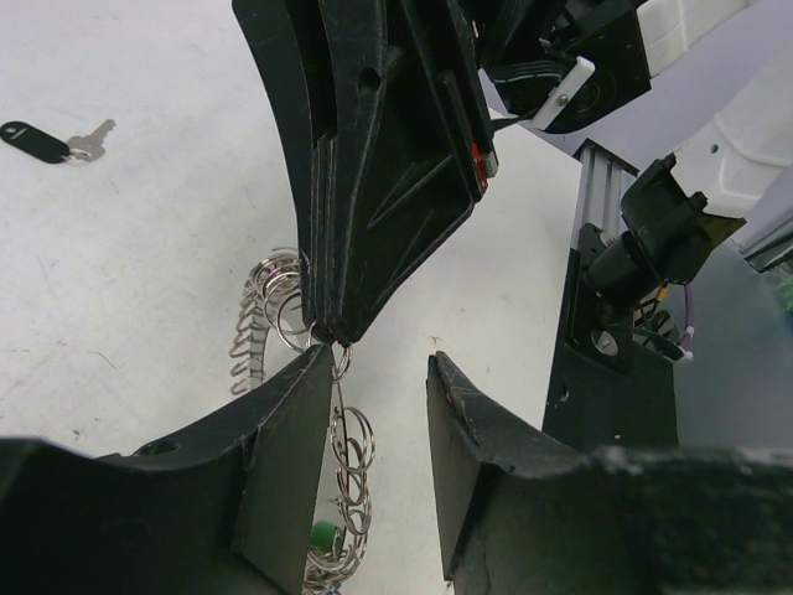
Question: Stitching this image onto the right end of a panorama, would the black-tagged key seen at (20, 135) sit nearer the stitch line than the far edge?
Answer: Yes

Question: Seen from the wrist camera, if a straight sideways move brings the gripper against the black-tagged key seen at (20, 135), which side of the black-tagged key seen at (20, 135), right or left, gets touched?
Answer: Right

